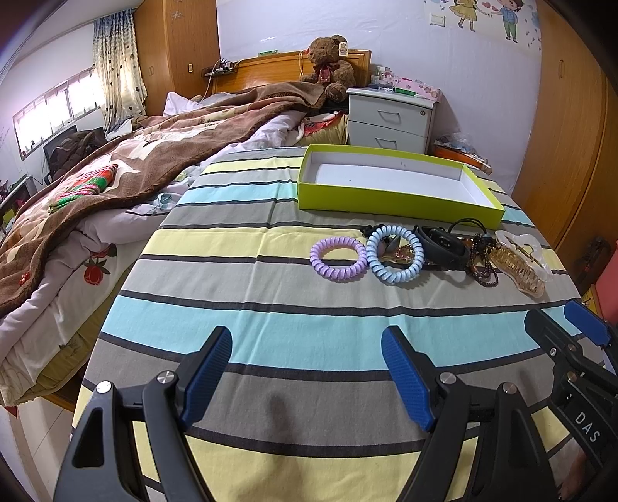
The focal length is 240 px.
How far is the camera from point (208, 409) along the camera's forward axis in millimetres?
125

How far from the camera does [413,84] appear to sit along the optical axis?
91.1cm

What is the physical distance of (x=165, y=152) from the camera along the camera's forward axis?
23.77 inches

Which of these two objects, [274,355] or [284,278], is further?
[284,278]

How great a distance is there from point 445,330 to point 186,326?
0.209 metres

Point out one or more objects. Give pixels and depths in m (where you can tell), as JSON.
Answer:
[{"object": "brown blanket", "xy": [135, 162], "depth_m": 0.663}, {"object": "striped tablecloth", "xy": [247, 309], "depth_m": 0.183}, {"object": "empty lime-green box", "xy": [398, 185], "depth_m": 0.317}, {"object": "teddy bear", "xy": [328, 64], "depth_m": 0.941}, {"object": "black wristband", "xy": [442, 247]}, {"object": "light blue coil hair tie", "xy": [395, 260]}]

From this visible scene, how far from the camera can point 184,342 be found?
16.0 cm

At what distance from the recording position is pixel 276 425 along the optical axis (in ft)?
0.396

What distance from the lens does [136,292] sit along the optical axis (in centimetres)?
19.3

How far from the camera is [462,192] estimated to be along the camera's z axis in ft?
1.048

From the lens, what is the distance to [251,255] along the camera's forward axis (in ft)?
0.739

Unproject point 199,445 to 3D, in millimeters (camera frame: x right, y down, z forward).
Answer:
(-67, 114, 107)

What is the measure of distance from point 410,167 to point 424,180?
0.126ft

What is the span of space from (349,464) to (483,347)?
13.8 cm

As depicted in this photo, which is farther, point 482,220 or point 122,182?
point 122,182

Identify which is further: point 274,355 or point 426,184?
point 426,184

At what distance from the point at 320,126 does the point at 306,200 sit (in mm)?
879

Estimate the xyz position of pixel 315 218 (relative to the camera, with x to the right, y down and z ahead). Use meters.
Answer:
(0.011, -0.053, 0.264)
